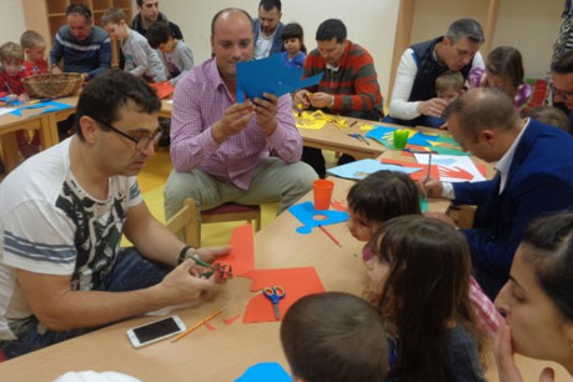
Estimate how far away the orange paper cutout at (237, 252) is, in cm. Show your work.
Edge pixels: (235, 227), (235, 276)
Physical size parallel to the image plane ≈ 16.2 cm
Size in the image = 276 - 227 = 49 px
Focal length ≈ 490 px
Distance = focal length × physical size / size in the image = 490 × 16.2 / 49 = 162.0 cm
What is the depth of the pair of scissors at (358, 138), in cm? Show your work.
Edge pixels: (347, 133), (369, 143)
Physical size parallel to the image plane ≈ 14.5 cm
Size in the image = √((369 - 347)² + (143 - 133)²) = 24 px
Distance = focal length × physical size / size in the image = 490 × 14.5 / 24 = 296.0 cm
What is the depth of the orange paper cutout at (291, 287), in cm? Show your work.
Edge pixels: (251, 290), (324, 287)
Physical size parallel to the image plane ≈ 22.2 cm
Size in the image = √((324 - 251)² + (290 - 287)²) = 73 px
Distance = focal length × physical size / size in the image = 490 × 22.2 / 73 = 149.0 cm
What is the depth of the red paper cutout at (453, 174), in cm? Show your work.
Edge pixels: (437, 173), (474, 176)
Physical size parallel to the image plane ≈ 17.3 cm
Size in the image = √((474 - 437)² + (176 - 173)²) = 37 px
Distance = focal length × physical size / size in the image = 490 × 17.3 / 37 = 229.1 cm
